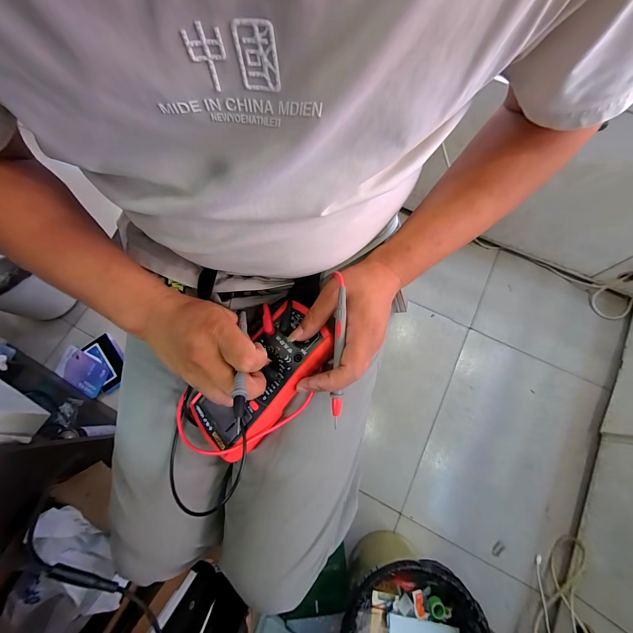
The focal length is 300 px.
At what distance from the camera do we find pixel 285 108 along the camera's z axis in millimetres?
177

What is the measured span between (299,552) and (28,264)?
0.404m

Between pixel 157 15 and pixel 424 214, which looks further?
pixel 424 214

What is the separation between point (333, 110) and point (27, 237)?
306mm

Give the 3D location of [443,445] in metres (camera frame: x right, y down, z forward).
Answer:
(0.372, 0.377, 0.862)

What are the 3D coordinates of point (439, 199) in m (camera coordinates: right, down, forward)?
(0.136, -0.128, 0.324)

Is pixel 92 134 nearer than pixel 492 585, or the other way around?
pixel 92 134

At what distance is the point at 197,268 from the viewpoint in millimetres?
365

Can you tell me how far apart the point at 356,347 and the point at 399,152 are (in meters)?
0.165

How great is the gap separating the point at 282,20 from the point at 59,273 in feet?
0.964

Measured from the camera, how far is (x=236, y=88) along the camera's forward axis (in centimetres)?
17.6

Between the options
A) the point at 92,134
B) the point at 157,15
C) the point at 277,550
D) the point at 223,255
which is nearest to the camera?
the point at 157,15

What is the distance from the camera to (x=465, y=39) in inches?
6.04

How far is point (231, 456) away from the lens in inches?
12.43

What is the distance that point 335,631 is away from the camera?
0.727m

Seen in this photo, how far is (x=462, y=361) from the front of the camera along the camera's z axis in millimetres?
927

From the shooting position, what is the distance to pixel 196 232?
0.262 meters

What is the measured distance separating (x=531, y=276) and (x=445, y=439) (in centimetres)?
60.9

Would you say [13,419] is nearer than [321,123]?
No

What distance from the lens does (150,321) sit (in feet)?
0.979

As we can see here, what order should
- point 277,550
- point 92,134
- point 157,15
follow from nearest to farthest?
point 157,15
point 92,134
point 277,550

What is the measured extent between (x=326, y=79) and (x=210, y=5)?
63 mm

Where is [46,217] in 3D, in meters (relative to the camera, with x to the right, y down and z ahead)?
(-0.258, -0.094, 0.282)
